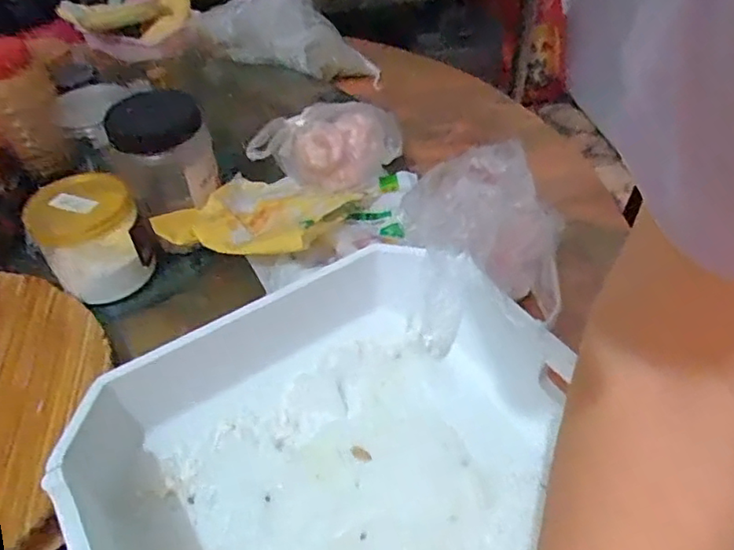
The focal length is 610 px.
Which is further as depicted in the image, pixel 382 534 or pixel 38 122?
pixel 38 122

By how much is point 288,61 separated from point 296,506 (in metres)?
0.698

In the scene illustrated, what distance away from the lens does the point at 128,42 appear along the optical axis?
1.011 metres

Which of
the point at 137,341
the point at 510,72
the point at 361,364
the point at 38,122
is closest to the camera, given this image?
the point at 361,364

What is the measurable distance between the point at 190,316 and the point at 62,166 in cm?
27.6

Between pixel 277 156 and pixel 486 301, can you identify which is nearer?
pixel 486 301

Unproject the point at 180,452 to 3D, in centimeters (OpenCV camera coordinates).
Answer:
(-15.2, 14.4, 49.1)

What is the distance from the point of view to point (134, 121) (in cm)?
63.4

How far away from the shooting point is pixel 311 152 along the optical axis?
2.139ft

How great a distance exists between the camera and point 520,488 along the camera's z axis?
0.490 meters

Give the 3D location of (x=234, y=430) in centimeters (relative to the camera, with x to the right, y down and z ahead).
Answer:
(-11.2, 13.1, 51.0)

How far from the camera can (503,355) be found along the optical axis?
511 mm

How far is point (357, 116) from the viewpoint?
0.692 metres

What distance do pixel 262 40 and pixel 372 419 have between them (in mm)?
699

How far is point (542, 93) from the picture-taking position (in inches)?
85.51

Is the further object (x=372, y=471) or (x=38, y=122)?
(x=38, y=122)

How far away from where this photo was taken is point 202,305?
0.677 metres

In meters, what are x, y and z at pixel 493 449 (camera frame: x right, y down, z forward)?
(0.107, 0.147, 0.511)

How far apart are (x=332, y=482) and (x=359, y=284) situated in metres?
0.170

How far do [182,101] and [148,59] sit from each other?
0.499m

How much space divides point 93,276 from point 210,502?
26.4 cm

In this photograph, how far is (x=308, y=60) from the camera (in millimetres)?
949

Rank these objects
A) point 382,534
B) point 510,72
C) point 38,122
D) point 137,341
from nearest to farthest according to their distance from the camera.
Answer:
point 382,534 → point 137,341 → point 38,122 → point 510,72
